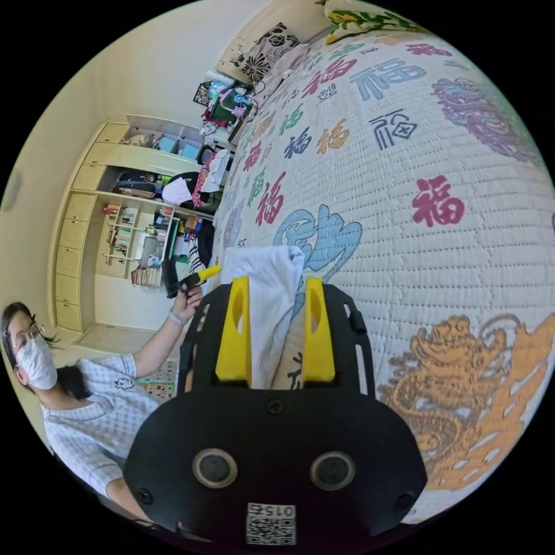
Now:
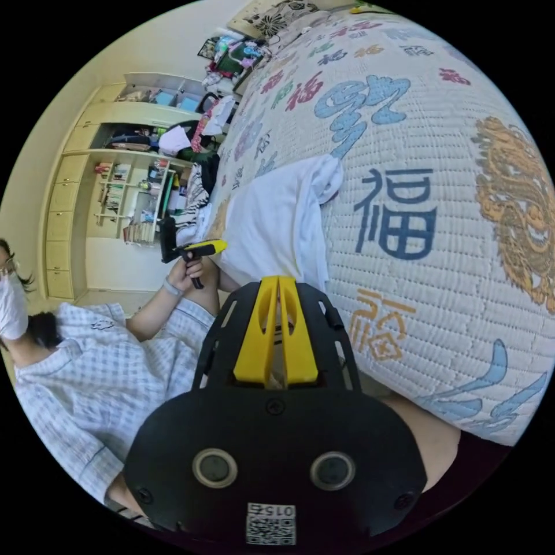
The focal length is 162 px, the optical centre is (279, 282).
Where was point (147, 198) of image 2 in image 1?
[154, 243]
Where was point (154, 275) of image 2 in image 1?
[160, 315]
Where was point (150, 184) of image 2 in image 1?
[156, 230]
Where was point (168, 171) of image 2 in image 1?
[173, 219]
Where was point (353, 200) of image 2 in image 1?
[288, 370]
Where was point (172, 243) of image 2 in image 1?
moved
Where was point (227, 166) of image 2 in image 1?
[218, 248]
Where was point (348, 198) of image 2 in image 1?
[285, 366]
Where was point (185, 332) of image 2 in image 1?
hidden
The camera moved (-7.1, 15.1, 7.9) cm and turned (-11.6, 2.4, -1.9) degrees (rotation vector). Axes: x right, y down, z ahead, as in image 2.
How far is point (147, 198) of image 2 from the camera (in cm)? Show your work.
Match in image 1: (154, 243)
Lens distortion: too large to triangulate
Depth by eye ≈ 163.9 cm
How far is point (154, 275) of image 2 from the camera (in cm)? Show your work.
Match in image 1: (160, 315)
Lens distortion: too large to triangulate
Depth by eye ≈ 211.0 cm
